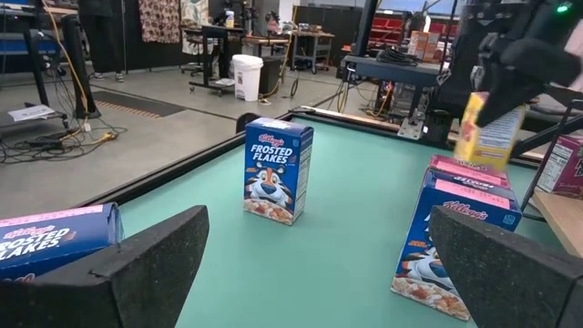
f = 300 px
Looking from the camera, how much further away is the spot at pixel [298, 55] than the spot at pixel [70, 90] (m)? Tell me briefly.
Around 2.49 meters, I think.

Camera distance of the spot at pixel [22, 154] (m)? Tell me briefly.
Its depth is about 2.45 meters.

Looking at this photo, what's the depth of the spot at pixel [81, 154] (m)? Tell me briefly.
Depth: 2.55 meters.

